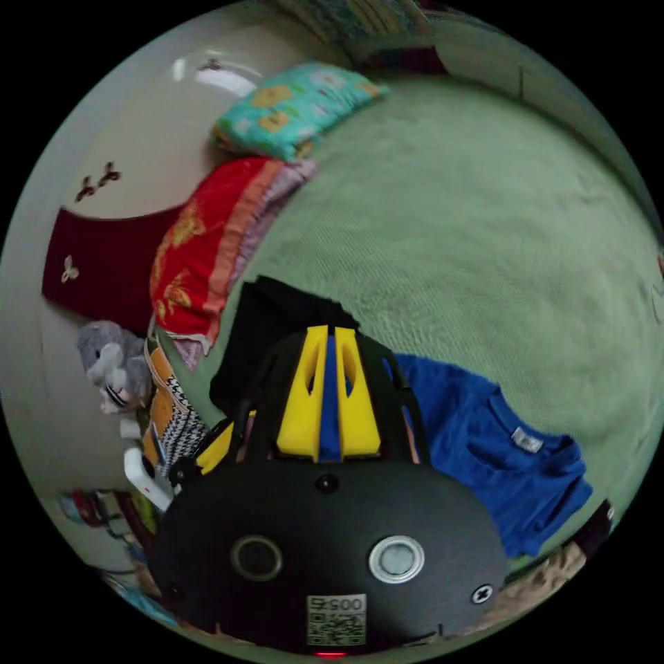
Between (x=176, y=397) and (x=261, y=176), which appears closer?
(x=261, y=176)

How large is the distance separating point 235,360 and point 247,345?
0.183 feet

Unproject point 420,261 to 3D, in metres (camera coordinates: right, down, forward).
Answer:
(0.157, -0.139, 0.320)

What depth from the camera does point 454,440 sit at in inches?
10.01

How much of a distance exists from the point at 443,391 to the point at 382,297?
0.629ft

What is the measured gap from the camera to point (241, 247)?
1.648ft

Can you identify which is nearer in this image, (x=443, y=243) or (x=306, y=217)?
(x=443, y=243)

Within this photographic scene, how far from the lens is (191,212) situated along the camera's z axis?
45.3 centimetres

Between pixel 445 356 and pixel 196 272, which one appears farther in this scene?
pixel 196 272

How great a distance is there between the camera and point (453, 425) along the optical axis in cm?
25.8

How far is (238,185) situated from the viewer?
43.7cm

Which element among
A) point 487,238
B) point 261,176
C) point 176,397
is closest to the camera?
point 487,238

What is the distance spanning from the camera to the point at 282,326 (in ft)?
1.286

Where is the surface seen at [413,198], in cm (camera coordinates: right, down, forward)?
(17.2, -30.4, 33.7)

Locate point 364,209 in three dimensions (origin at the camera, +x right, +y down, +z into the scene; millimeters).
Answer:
(69, -293, 383)

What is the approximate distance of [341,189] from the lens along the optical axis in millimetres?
419

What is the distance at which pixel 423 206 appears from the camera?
32.6 centimetres

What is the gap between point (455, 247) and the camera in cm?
29.3

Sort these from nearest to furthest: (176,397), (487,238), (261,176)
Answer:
(487,238), (261,176), (176,397)

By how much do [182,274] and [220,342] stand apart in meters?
0.254

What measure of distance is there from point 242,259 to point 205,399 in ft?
1.525

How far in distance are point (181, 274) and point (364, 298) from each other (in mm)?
567

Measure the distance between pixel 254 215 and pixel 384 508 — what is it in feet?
2.073
